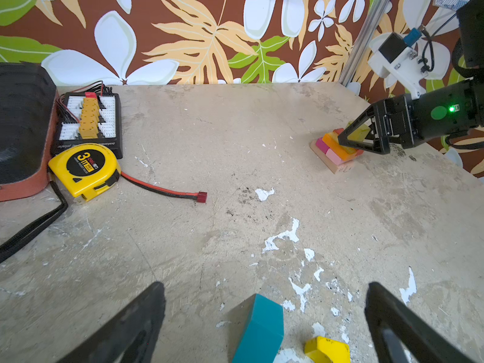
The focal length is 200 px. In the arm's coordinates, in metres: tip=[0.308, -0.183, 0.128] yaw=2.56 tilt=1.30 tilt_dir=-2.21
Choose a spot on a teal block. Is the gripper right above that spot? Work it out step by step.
Teal block: at (259, 327)
Spot straight below the gripper: (232, 352)
Offset right in the image ~ 0.017 m
Offset up in the image ~ 0.011 m
Image right, in the arm's axes = (cos(yaw), sin(yaw)) = (cos(2.56), sin(2.56)) = (-0.836, 0.549)
Image up, in the arm's axes = (-sin(yaw), cos(yaw)) = (-0.549, -0.836)
Move = offset right * image right + offset up * image up = 0.017 * (-0.836, 0.549) + 0.011 * (-0.549, -0.836) = (-0.020, 0.000) m
Target = tip + move = (0.308, -0.183) + (-0.020, 0.000) = (0.288, -0.183) m
Distance to move = sqrt((-0.020)**2 + 0.000**2) = 0.02000 m
Lined up (within 0.02 m)? 0.02000 >= 0.02, so no
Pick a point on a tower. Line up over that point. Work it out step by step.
Tower: at (338, 150)
Spot straight below the gripper: (232, 352)
Offset right in the image ~ 0.151 m
Offset up in the image ~ 0.260 m
Image right, in the arm's axes = (cos(yaw), sin(yaw)) = (cos(2.56), sin(2.56)) = (-0.836, 0.549)
Image up, in the arm's axes = (-sin(yaw), cos(yaw)) = (-0.549, -0.836)
Move = offset right * image right + offset up * image up = 0.151 * (-0.836, 0.549) + 0.260 * (-0.549, -0.836) = (-0.269, -0.134) m
Target = tip + move = (0.308, -0.183) + (-0.269, -0.134) = (0.039, -0.317) m
Distance to move = sqrt((-0.269)**2 + (-0.134)**2) = 0.301 m
Lined up before moving (within 0.02 m)? 0.301 >= 0.02, so no
